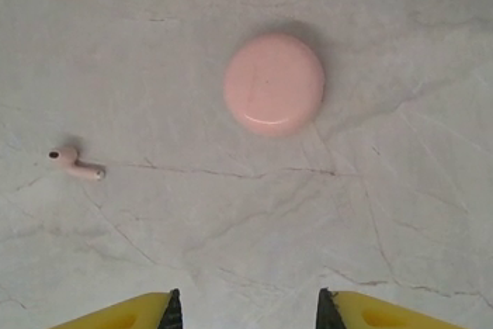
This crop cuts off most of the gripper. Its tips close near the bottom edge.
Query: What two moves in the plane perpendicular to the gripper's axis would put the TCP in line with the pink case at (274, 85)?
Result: 1.4 centimetres right / 3.2 centimetres down
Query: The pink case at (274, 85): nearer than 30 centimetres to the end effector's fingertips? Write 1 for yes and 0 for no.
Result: 1
